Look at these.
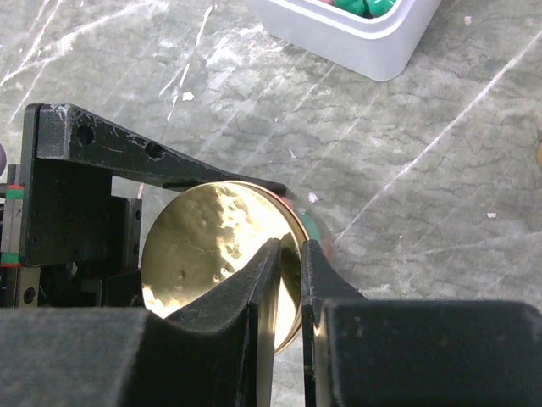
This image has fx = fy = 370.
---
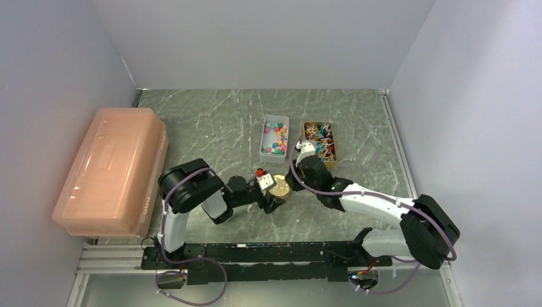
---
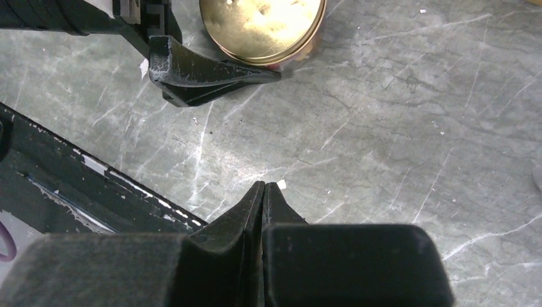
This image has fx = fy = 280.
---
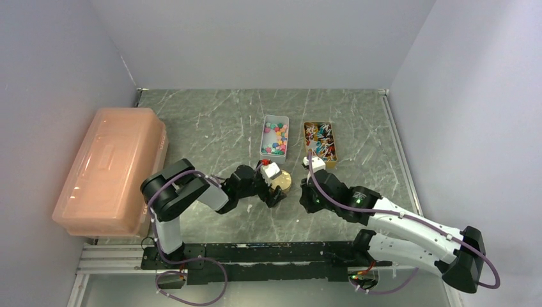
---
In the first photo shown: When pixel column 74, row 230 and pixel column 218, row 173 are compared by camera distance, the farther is pixel column 218, row 173.
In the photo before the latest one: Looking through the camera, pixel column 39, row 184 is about 12.5 inches away.
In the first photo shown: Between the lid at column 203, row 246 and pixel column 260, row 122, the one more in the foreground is the lid at column 203, row 246.
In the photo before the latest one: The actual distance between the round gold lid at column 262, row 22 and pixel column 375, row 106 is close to 4.5 inches.
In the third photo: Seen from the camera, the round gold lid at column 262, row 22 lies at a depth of 6.9 inches.
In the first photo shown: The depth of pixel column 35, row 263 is 5.6 inches.
